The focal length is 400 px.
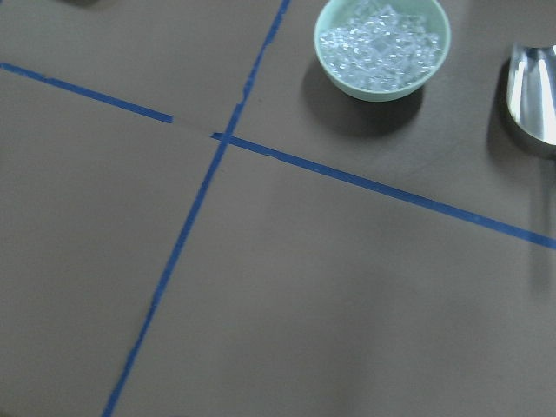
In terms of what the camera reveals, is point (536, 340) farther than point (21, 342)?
No

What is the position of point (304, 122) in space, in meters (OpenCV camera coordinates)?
(0.029, -0.097, 0.459)

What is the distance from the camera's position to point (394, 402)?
1.239 ft

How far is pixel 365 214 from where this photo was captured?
424mm

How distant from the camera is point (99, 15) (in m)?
0.532

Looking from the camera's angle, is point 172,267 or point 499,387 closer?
point 499,387

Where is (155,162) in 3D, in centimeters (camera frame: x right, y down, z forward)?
(-14.4, -5.3, 47.0)

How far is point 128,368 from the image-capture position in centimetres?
41.5

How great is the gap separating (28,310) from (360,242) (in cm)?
37.1

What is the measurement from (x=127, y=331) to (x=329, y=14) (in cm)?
40.1

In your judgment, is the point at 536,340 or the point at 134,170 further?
the point at 134,170

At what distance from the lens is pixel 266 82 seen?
477mm

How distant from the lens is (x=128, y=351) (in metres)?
0.419

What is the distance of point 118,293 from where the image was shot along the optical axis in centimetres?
43.6

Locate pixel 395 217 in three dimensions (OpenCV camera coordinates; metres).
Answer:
(0.122, 0.011, 0.420)

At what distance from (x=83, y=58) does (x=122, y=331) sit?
13.67 inches

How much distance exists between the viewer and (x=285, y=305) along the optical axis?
412 millimetres

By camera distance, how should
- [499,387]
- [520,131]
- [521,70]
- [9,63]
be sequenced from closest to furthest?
1. [499,387]
2. [520,131]
3. [521,70]
4. [9,63]

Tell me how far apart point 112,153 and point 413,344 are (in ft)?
1.290

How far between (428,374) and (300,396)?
12.4 centimetres

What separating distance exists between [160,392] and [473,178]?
390mm

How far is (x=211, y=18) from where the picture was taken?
508mm

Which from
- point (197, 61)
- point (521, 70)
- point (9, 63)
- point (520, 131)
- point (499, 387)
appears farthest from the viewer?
point (9, 63)
